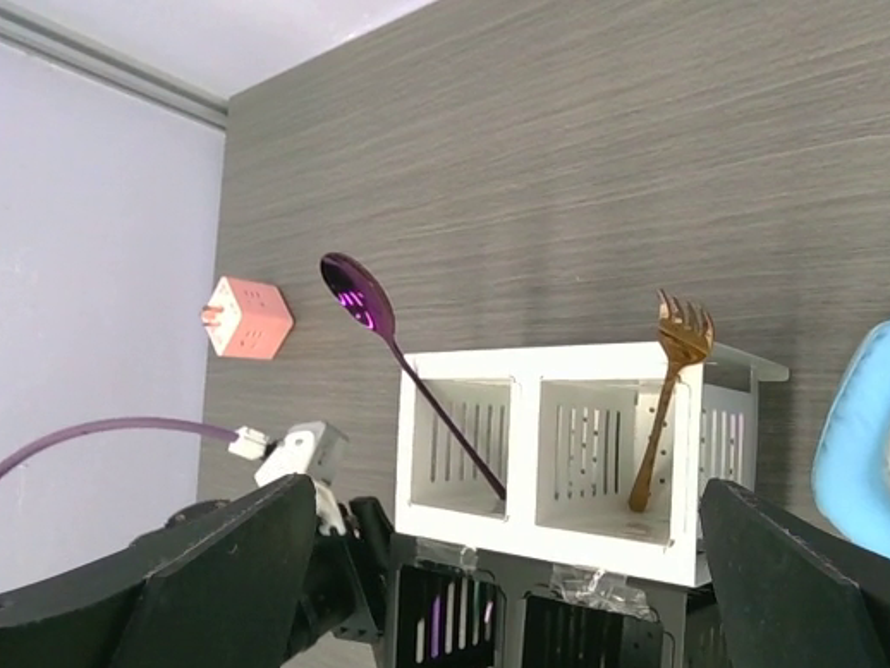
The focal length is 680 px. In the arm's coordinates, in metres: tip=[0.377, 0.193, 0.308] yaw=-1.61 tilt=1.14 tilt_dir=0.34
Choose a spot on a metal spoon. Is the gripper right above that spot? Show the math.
Metal spoon: at (351, 282)
Where the gripper would land: (833, 498)
Gap right in the image ≈ -0.190 m
Gap up in the image ≈ 0.112 m
Image right, in the arm's axes = (cos(yaw), sin(yaw)) = (cos(-1.61), sin(-1.61)) = (-0.039, -0.999)
Image up, in the arm's axes = (-sin(yaw), cos(yaw)) = (0.999, -0.039)
Move = gap right × image right + gap up × image up = -0.190 × (-0.039, -0.999) + 0.112 × (0.999, -0.039) = (0.119, 0.185) m
Target = tip + move = (0.377, 0.193) + (0.119, 0.185) = (0.496, 0.378) m
Distance to move = √(0.119² + 0.185²) = 0.220 m
Lined up (within 0.02 m)? 0.220 ≥ 0.02, so no
